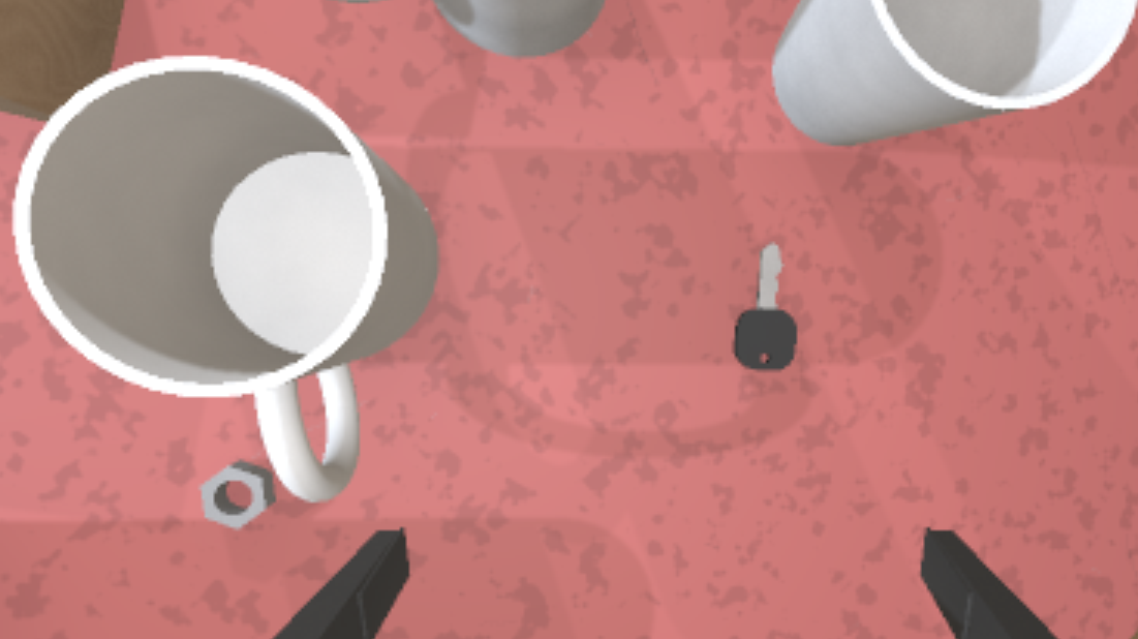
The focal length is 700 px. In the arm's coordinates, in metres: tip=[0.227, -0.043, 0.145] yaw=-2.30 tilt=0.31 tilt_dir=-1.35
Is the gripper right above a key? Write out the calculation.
Key: pixel (767, 321)
Spot straight below the gripper: (590, 408)
Error right in the picture ≈ 0.070 m
Error up in the picture ≈ 0.034 m
Picture right, in the arm's axes = (cos(yaw), sin(yaw)) = (cos(-2.30), sin(-2.30)) = (-0.666, -0.746)
Picture up, in the arm's axes = (-sin(yaw), cos(yaw)) = (0.746, -0.666)
Move = error right × picture right + error up × picture up = 0.070 × (-0.666, -0.746) + 0.034 × (0.746, -0.666) = (-0.021, -0.075) m
New position = tip + move = (0.227, -0.043) + (-0.021, -0.075) = (0.206, -0.118) m
Length of the move = √((-0.021)² + (-0.075)²) = 0.078 m
Lined up (within 0.02 m)? 0.078 ≥ 0.02, so no
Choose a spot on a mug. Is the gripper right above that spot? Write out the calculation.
Mug: pixel (224, 246)
Spot straight below the gripper: (590, 408)
Error right in the picture ≈ -0.126 m
Error up in the picture ≈ 0.060 m
Picture right, in the arm's axes = (cos(yaw), sin(yaw)) = (cos(-2.30), sin(-2.30)) = (-0.666, -0.746)
Picture up, in the arm's axes = (-sin(yaw), cos(yaw)) = (0.746, -0.666)
Move = error right × picture right + error up × picture up = -0.126 × (-0.666, -0.746) + 0.060 × (0.746, -0.666) = (0.129, 0.054) m
New position = tip + move = (0.227, -0.043) + (0.129, 0.054) = (0.356, 0.011) m
Length of the move = √(0.129² + 0.054²) = 0.140 m
Lined up (within 0.02 m)? 0.140 ≥ 0.02, so no
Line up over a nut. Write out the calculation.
Nut: pixel (227, 510)
Spot straight below the gripper: (590, 408)
Error right in the picture ≈ -0.126 m
Error up in the picture ≈ -0.031 m
Picture right, in the arm's axes = (cos(yaw), sin(yaw)) = (cos(-2.30), sin(-2.30)) = (-0.666, -0.746)
Picture up, in the arm's axes = (-sin(yaw), cos(yaw)) = (0.746, -0.666)
Move = error right × picture right + error up × picture up = -0.126 × (-0.666, -0.746) + (-0.031) × (0.746, -0.666) = (0.061, 0.115) m
New position = tip + move = (0.227, -0.043) + (0.061, 0.115) = (0.288, 0.072) m
Length of the move = √(0.061² + 0.115²) = 0.130 m
Lined up to begin with (within 0.02 m)? 0.130 ≥ 0.02, so no
